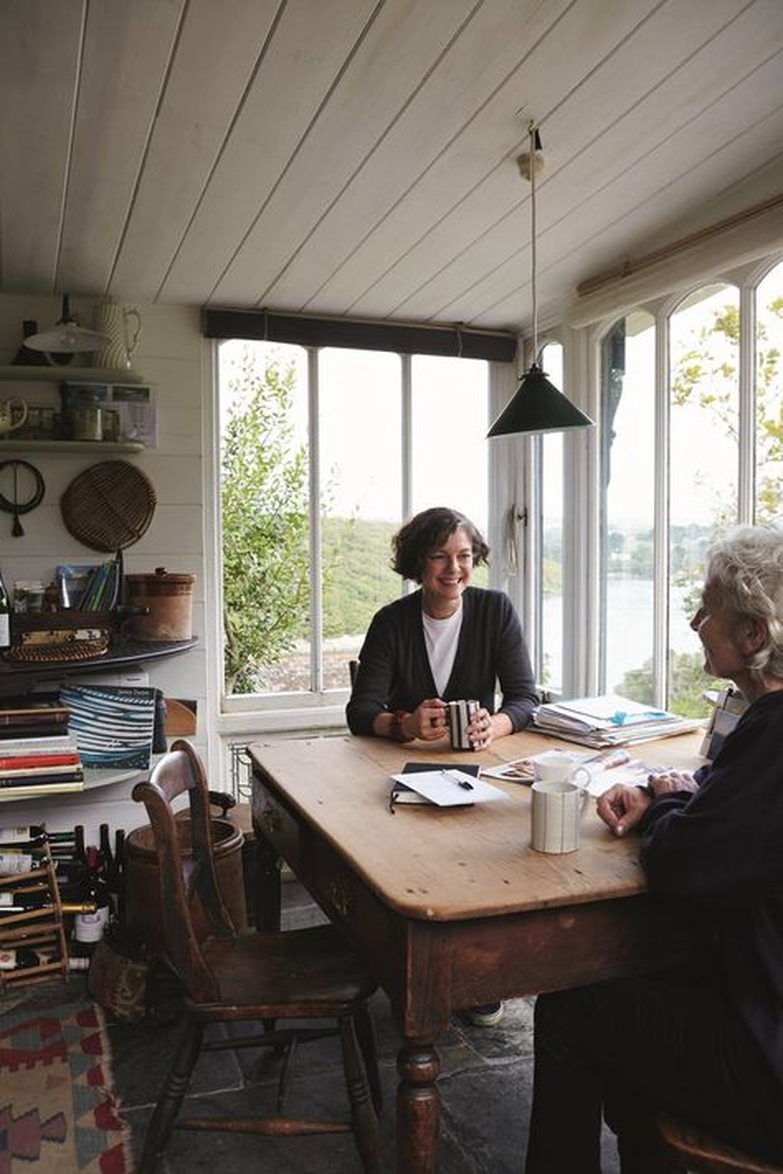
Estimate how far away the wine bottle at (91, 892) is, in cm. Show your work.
Opposite edges: (92, 847), (90, 949)
Physical size: about 33.1 cm
Size in pixels = sqrt((92 - 90)^2 + (949 - 847)^2) = 102 px
Focal length: about 880 px
Distance from the camera = focal length * physical size / size in pixels = 880 * 33.1 / 102 = 285.6 cm
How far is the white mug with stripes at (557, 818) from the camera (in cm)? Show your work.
Opposite edges: (557, 780), (557, 855)
Physical size: about 12.9 cm
Size in pixels = 855 - 780 = 75 px
Distance from the camera = focal length * physical size / size in pixels = 880 * 12.9 / 75 = 151.4 cm
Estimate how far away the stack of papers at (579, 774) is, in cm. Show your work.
Opposite edges: (481, 770), (656, 772)
Physical size: about 39.8 cm
Size in pixels = sqrt((656 - 481)^2 + (772 - 770)^2) = 175 px
Distance from the camera = focal length * physical size / size in pixels = 880 * 39.8 / 175 = 200.1 cm
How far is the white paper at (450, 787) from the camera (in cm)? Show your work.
Opposite edges: (398, 796), (498, 788)
Physical size: about 20.9 cm
Size in pixels = sqrt((498 - 398)^2 + (796 - 788)^2) = 100 px
Distance from the camera = focal length * physical size / size in pixels = 880 * 20.9 / 100 = 183.9 cm
